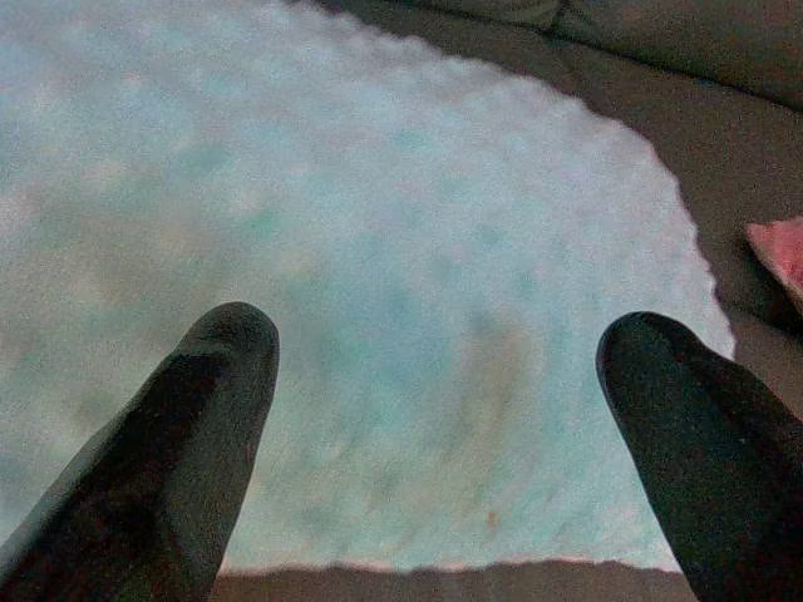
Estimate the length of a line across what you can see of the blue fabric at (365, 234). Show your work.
Real size ≈ 17.2 cm
Opposite edges: (364, 563), (367, 27)
Size in pixels = sqrt((367 - 364)^2 + (563 - 27)^2) = 536 px
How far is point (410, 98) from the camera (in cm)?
16.1
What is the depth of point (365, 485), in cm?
12.5
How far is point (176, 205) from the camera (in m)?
0.110
